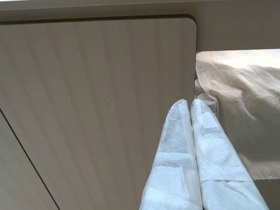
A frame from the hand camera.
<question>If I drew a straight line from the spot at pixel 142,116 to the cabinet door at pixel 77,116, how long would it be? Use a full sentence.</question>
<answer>The actual distance between the spot at pixel 142,116 and the cabinet door at pixel 77,116 is close to 14.0 centimeters.</answer>
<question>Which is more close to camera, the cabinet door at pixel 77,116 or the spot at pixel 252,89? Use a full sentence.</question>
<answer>Checking the cabinet door at pixel 77,116 against the spot at pixel 252,89, the one with less depth is the cabinet door at pixel 77,116.</answer>
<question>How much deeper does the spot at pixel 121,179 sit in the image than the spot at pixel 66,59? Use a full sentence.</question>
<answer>Along the optical axis, the spot at pixel 121,179 is offset behind the spot at pixel 66,59 by 23.3 centimeters.</answer>
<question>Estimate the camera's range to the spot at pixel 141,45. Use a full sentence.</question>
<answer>The estimated depth of the spot at pixel 141,45 from the camera is 49.3 centimeters.</answer>
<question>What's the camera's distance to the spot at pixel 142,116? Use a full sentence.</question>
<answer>The spot at pixel 142,116 is at a depth of 60.1 centimeters.</answer>
